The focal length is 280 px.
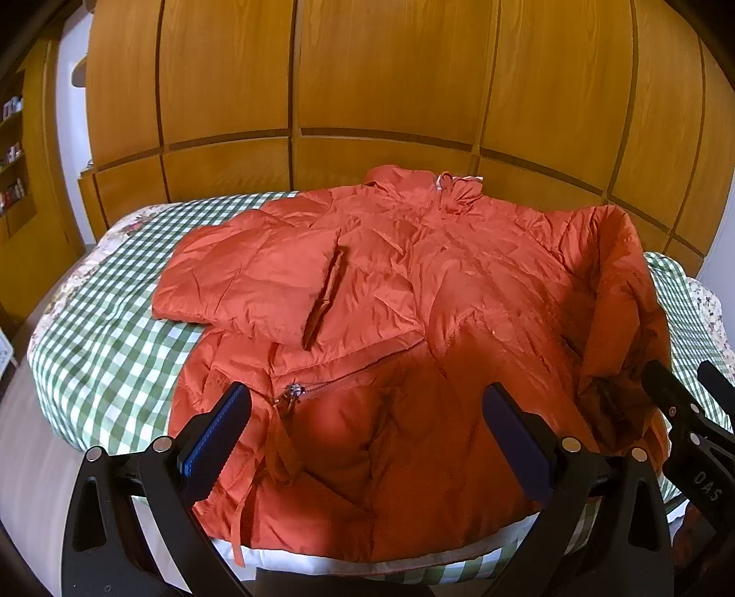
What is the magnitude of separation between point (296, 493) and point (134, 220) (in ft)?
2.322

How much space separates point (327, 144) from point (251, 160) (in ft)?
0.624

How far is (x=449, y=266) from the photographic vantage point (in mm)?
273

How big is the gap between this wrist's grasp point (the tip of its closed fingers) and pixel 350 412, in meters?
0.068

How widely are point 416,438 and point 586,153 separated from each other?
73.3 centimetres

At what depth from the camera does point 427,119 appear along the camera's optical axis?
486 millimetres

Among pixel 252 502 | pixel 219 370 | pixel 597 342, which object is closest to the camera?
pixel 252 502

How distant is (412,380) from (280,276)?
0.136m

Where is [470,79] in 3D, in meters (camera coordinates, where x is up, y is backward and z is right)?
(0.465, -0.406, 0.204)

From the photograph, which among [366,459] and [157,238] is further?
[157,238]

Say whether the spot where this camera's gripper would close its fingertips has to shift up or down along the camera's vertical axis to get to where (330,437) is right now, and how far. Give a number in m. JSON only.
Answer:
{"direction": "down", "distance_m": 0.048}

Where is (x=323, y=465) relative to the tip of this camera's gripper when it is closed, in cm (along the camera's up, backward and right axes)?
(-6.1, -2.7, -2.8)

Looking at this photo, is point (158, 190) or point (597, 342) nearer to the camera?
point (597, 342)

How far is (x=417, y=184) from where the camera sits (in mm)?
461

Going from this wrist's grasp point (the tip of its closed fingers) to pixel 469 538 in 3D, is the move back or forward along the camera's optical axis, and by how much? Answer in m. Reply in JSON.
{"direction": "back", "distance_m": 0.023}

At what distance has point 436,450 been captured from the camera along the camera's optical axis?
0.507 feet

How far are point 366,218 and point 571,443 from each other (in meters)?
0.369

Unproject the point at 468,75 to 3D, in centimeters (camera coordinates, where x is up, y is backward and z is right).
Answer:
(47.1, -40.0, 20.0)

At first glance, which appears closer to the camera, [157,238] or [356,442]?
[356,442]

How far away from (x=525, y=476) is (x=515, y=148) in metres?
0.655

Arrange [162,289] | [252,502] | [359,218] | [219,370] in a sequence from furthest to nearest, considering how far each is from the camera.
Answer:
[359,218]
[162,289]
[219,370]
[252,502]

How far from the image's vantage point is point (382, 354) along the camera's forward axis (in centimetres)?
22.8

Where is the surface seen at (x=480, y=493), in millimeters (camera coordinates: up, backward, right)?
(-97, -120, 59)

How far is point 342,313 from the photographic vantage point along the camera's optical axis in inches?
9.98

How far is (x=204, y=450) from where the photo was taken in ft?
0.223

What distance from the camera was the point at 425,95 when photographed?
449 millimetres

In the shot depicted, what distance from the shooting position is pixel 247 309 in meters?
0.215
